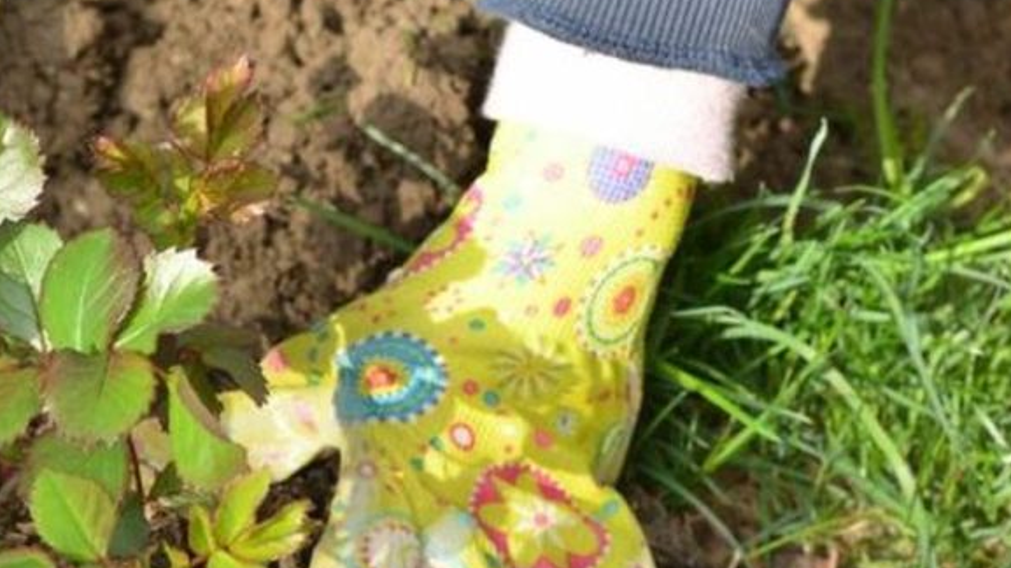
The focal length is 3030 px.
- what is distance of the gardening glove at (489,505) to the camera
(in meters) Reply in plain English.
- From the lens, the gardening glove at (489,505) is about 0.862 m away.
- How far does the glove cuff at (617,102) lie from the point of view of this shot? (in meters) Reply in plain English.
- From the look of it, the glove cuff at (617,102) is 0.884 m from the camera.
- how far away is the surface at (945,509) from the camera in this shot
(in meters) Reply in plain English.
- The estimated depth of the surface at (945,509) from the camera is 0.922 m.
